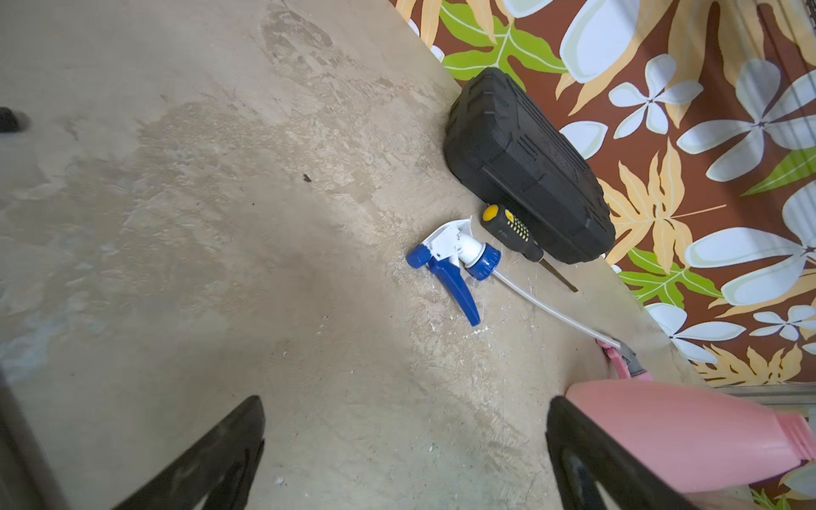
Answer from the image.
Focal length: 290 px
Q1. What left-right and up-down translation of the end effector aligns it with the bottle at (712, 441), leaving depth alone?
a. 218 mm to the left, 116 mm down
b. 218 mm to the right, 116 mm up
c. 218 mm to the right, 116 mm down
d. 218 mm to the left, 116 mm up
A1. c

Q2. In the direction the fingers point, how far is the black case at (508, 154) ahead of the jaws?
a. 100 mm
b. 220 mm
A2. b

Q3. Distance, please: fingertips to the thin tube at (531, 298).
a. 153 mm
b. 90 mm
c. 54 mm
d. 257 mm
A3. d

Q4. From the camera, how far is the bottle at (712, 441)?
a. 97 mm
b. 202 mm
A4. b

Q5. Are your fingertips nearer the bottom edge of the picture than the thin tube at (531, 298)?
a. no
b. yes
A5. b

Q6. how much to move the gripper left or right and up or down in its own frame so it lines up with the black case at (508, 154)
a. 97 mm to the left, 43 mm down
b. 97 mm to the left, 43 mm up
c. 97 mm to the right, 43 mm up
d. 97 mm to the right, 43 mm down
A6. c

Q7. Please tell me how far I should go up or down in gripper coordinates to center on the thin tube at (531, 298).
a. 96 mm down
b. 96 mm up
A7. a

